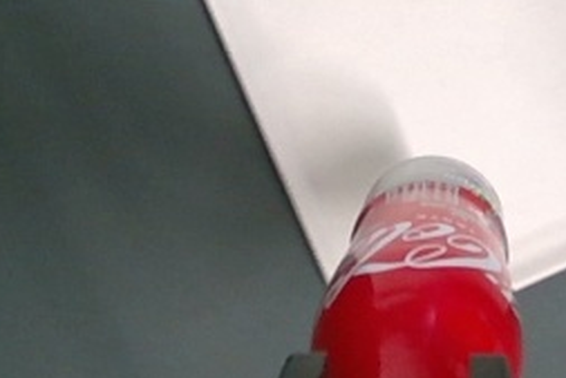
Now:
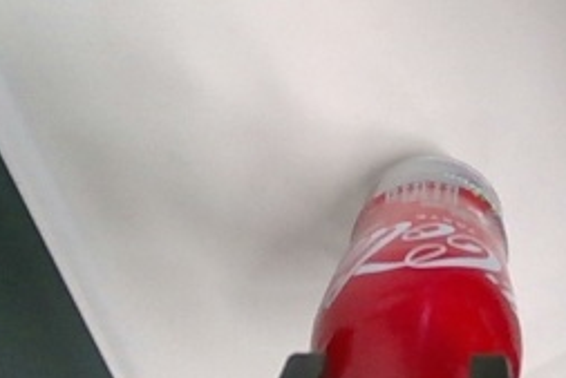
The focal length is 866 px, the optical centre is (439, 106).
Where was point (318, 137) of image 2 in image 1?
out of view
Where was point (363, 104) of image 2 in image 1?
out of view
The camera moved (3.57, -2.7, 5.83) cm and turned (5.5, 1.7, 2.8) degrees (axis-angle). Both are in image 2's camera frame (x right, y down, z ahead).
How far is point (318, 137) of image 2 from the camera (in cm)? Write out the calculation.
In image 1: out of view, so can't triangulate
Estimated depth ≈ 30.5 cm
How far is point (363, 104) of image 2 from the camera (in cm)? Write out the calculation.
In image 1: out of view, so can't triangulate
Estimated depth ≈ 30.8 cm
